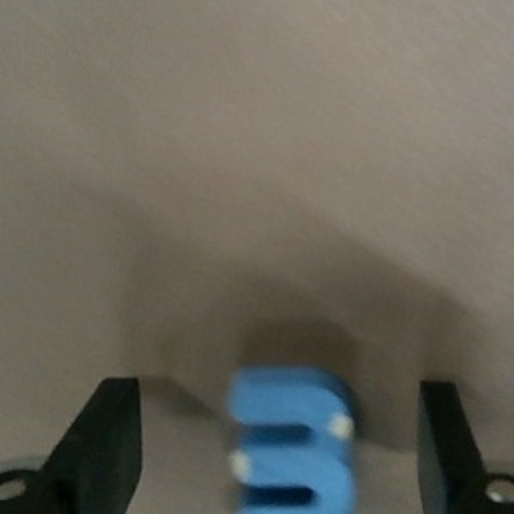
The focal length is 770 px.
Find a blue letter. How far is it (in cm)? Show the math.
Pixel: (289, 457)
Endpoints: (229, 458), (352, 455)
Apparent size = √((352 - 229)² + (458 - 455)²) = 123 px
True size ≈ 2.3 cm
Depth = focal length · true size / apparent size = 770 · 2.3 / 123 = 14.4 cm
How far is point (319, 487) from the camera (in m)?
0.14
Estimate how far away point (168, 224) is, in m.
0.15
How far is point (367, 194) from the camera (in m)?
0.15
